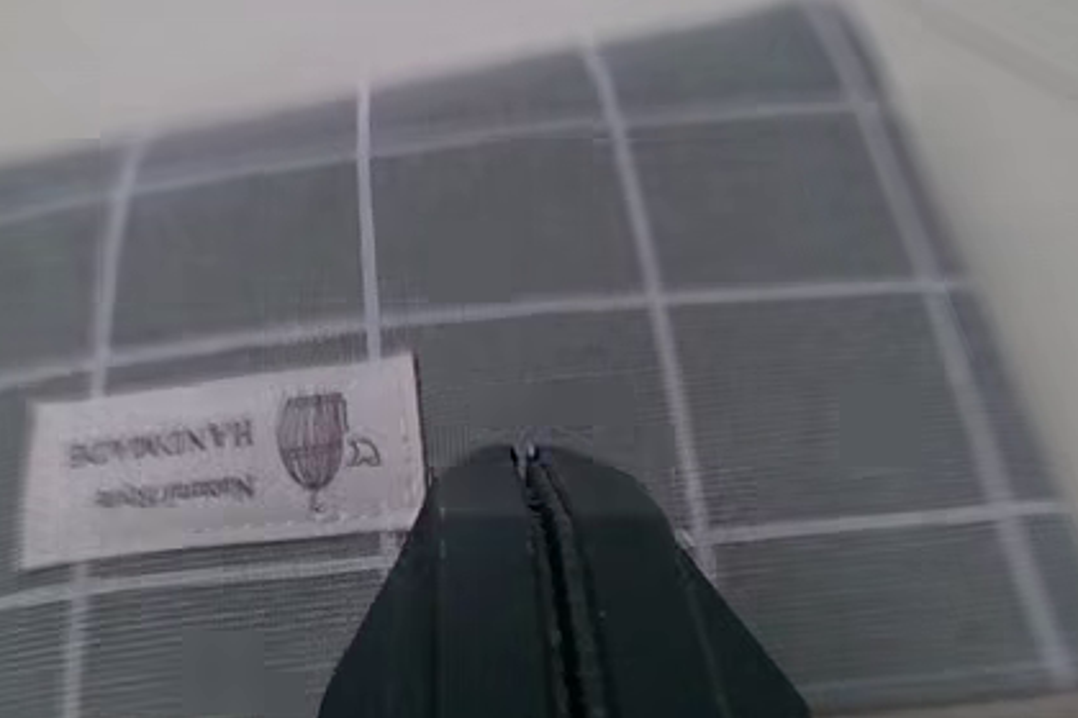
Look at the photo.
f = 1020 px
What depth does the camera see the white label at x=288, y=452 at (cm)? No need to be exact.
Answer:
14
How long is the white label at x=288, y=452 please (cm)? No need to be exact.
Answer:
6
